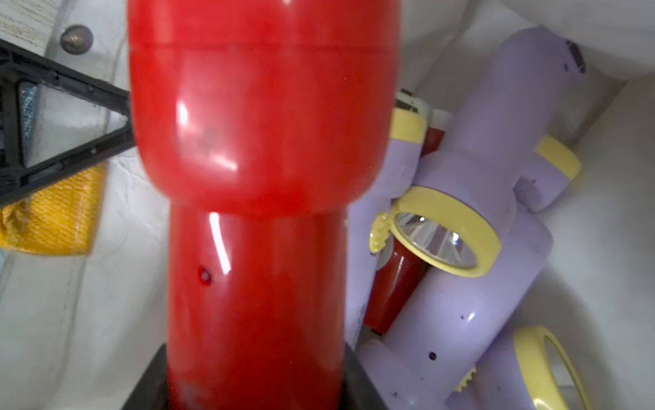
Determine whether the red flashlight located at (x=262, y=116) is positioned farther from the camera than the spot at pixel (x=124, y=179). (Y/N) N
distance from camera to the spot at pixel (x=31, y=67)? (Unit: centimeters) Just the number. 13
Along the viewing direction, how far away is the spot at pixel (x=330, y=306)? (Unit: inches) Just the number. 3
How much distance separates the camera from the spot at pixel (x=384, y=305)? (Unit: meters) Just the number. 0.20
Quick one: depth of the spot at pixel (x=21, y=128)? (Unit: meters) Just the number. 0.13
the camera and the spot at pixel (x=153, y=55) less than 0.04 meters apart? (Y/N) N
